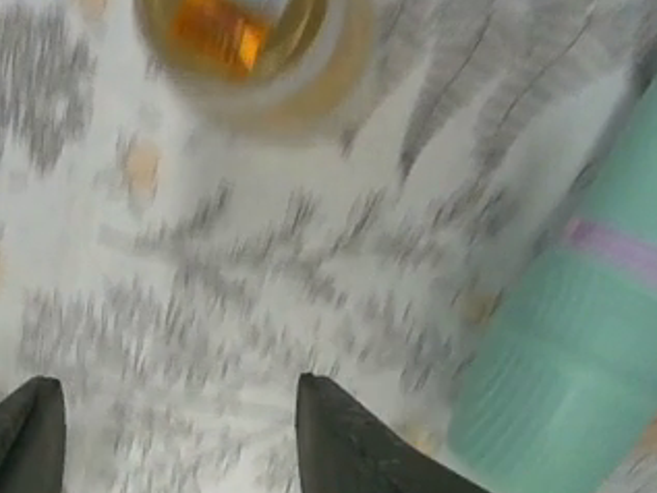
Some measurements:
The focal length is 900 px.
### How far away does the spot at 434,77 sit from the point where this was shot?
0.261 metres

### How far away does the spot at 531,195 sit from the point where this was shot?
0.260 metres

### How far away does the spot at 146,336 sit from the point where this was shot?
0.273 metres

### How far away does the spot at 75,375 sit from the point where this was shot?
0.276 metres

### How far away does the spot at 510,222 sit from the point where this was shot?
0.261 metres

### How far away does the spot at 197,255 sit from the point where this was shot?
0.270 metres

